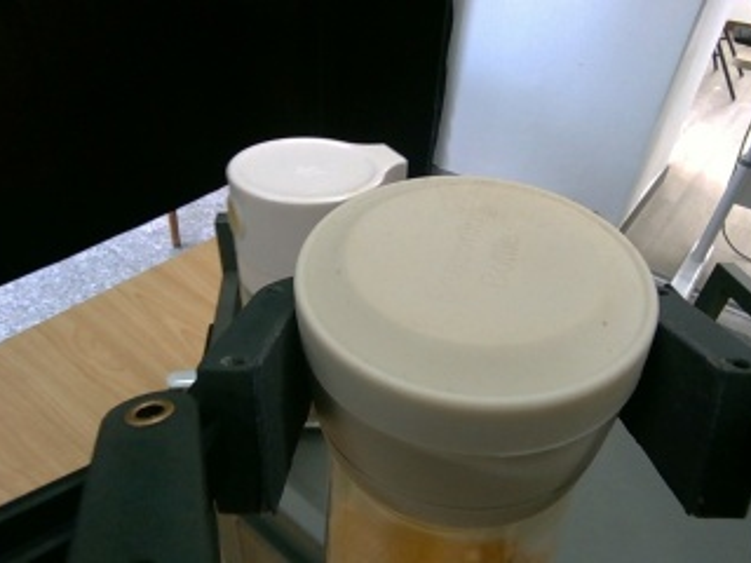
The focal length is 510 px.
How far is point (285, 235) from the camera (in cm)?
18.2
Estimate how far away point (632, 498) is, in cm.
24.0
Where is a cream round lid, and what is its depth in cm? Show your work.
Pixel: (299, 170)
Opposite edges: (228, 171), (379, 171)
Size in pixels = 379 - 228 = 151 px
True size ≈ 5.6 cm
Distance from the camera = focal length * true size / size in pixels = 510 * 5.6 / 151 = 18.9 cm
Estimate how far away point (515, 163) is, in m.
1.797
